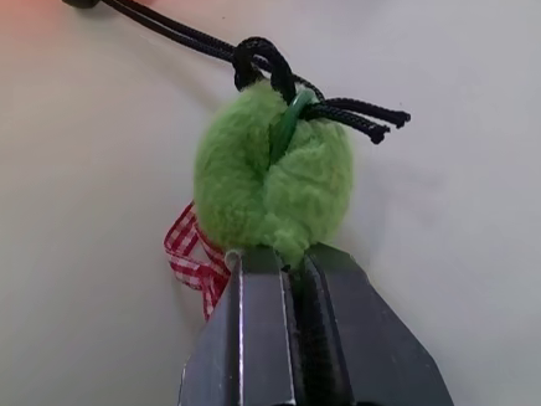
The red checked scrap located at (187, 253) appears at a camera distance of 4.4 inches.
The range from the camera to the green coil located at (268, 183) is 3.8 inches.
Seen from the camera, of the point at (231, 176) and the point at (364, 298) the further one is the point at (231, 176).
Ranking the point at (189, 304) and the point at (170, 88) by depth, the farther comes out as the point at (170, 88).
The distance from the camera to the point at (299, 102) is 4.0 inches.
